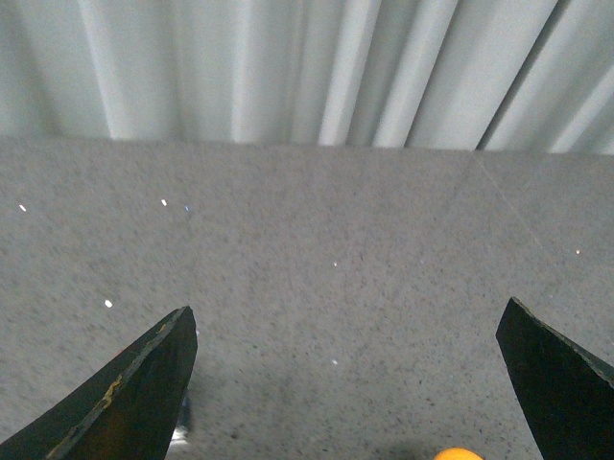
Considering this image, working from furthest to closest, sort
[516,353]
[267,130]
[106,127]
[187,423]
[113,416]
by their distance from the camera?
[267,130], [106,127], [187,423], [516,353], [113,416]

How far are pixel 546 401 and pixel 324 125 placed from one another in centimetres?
46.8

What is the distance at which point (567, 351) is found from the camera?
8.0 centimetres

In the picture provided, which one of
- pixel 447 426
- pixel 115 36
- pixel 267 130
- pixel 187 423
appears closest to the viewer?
pixel 187 423

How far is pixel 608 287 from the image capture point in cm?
41.5

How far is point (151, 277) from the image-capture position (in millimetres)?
333

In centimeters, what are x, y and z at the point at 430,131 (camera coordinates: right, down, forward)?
(17.9, -15.1, 55.3)

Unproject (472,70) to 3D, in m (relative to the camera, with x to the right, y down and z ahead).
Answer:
(0.213, -0.213, 0.489)

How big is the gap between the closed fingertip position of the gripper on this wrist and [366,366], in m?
0.222

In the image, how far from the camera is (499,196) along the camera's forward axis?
1.666 feet

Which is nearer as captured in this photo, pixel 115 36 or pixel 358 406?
pixel 358 406

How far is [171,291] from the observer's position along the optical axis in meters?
0.326

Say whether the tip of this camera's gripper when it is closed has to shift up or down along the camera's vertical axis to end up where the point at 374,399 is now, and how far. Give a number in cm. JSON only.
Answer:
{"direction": "down", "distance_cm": 10.1}

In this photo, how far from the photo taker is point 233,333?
0.307 meters

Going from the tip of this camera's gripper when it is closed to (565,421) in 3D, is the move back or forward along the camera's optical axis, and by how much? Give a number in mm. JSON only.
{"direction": "back", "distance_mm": 24}

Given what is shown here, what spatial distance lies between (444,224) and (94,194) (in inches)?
15.24

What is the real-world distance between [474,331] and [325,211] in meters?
0.194

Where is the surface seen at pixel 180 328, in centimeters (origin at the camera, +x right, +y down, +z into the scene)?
(-2.9, 2.2, 8.9)

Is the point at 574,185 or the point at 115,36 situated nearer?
the point at 115,36

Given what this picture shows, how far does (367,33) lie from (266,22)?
0.381ft

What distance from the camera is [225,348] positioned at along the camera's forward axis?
0.974 feet

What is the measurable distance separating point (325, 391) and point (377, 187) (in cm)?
27.5

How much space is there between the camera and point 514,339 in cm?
9.4

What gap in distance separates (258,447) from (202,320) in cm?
10.7

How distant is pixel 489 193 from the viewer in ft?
1.674

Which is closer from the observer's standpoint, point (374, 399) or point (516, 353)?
point (516, 353)

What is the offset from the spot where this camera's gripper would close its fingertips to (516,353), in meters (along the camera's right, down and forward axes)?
(0.042, 0.007, -0.009)
